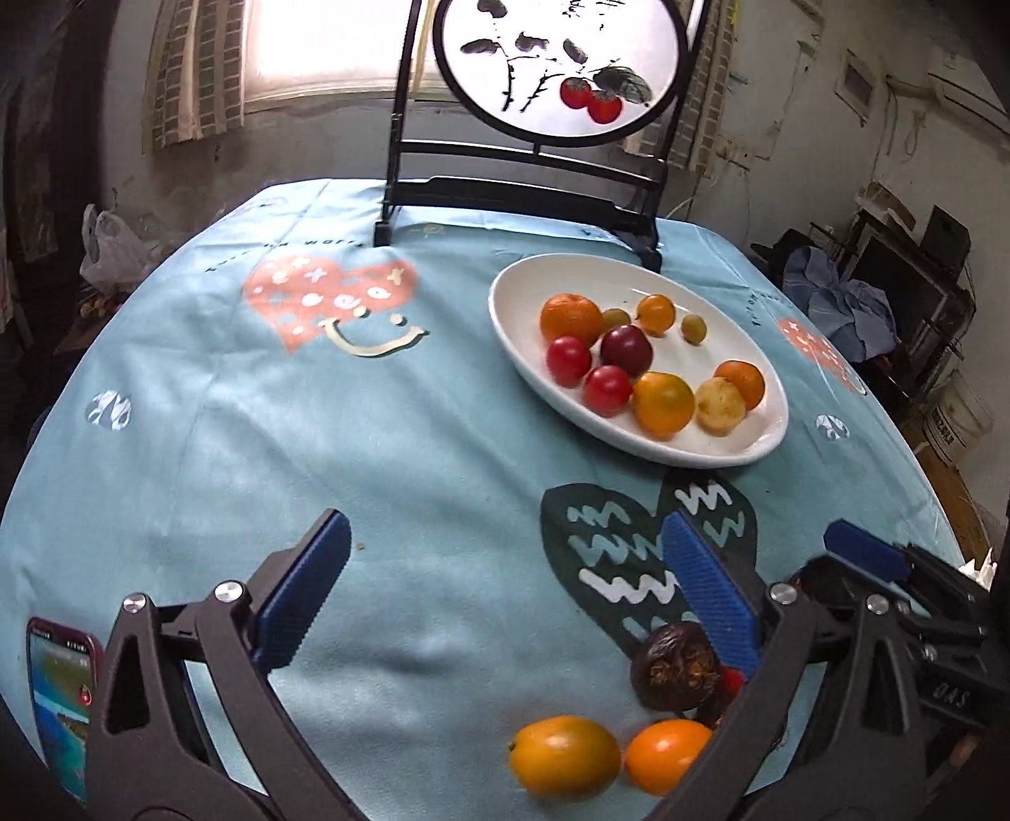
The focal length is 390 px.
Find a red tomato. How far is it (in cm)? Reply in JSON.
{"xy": [608, 389], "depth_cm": 22.9}
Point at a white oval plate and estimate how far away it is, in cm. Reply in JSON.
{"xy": [528, 283], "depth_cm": 32.1}
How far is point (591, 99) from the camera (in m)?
0.352
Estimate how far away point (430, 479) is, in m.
0.195
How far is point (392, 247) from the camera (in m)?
0.369
